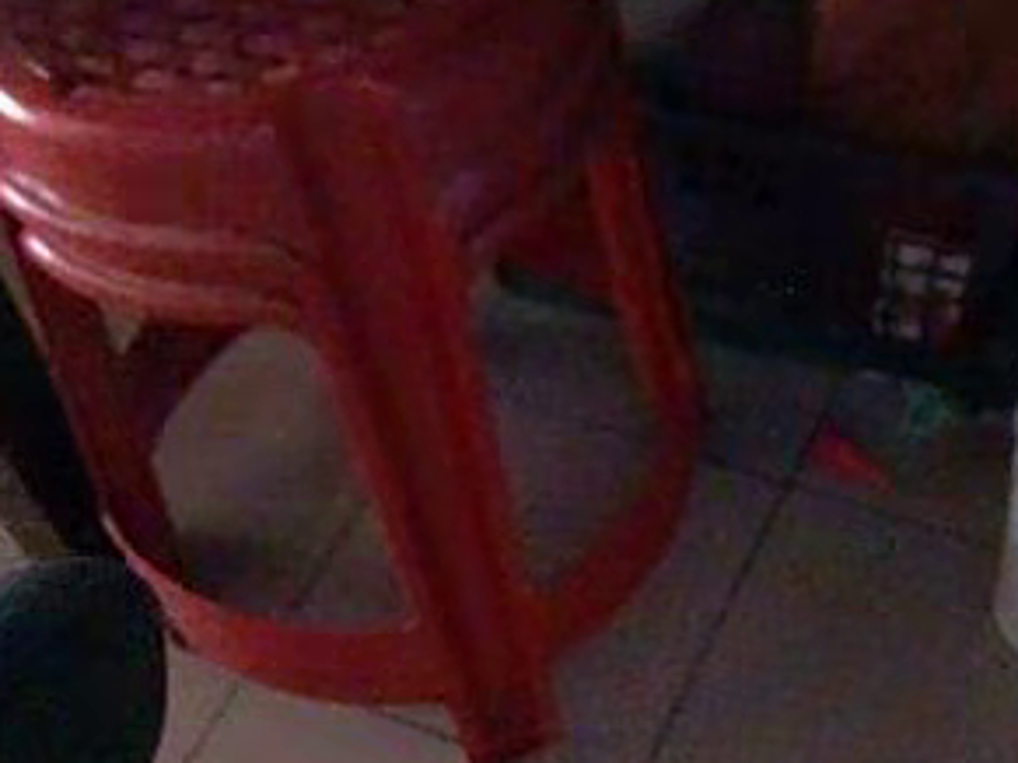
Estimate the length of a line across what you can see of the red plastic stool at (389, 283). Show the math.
Physical size: about 33.8 cm
Opposite edges: (50, 361), (651, 224)
Apparent size = sqrt((651 - 50)^2 + (361 - 224)^2) = 616 px
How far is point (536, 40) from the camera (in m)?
0.61
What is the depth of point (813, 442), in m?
0.98
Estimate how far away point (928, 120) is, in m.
0.86
